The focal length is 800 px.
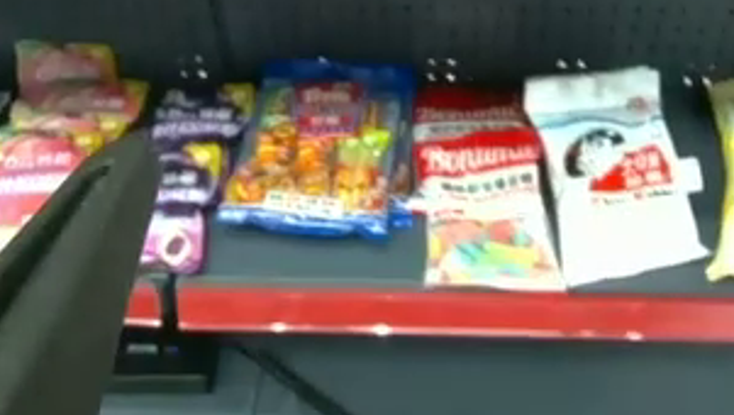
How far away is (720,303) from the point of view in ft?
2.259

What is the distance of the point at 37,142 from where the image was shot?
2.622 feet

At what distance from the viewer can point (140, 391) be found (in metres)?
1.080

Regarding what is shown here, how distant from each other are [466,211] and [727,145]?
11.47 inches

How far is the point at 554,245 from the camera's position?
732mm

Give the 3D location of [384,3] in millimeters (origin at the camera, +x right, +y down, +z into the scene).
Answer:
(19, -213, 838)

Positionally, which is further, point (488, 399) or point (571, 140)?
point (488, 399)

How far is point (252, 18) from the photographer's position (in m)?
0.863

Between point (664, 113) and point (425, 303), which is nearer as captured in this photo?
point (425, 303)

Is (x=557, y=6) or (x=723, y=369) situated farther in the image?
(x=723, y=369)

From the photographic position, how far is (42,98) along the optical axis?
89.2 cm

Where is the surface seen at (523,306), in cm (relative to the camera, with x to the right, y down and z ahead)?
(13.9, 8.9, 70.5)

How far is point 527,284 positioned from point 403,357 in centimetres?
43.1

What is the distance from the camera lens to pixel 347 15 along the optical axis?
2.792 ft

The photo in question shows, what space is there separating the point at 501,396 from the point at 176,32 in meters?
0.616

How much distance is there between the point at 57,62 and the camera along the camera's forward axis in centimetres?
89.9

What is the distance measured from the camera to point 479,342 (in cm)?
110.3

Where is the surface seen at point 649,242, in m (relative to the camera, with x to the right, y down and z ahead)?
(0.257, 0.033, 0.711)

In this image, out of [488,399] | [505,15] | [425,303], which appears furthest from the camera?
[488,399]

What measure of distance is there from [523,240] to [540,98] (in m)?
0.155

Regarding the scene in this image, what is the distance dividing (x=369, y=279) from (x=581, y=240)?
0.641 ft

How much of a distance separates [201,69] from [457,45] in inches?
11.45

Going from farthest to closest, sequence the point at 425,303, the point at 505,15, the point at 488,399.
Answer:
the point at 488,399 → the point at 505,15 → the point at 425,303
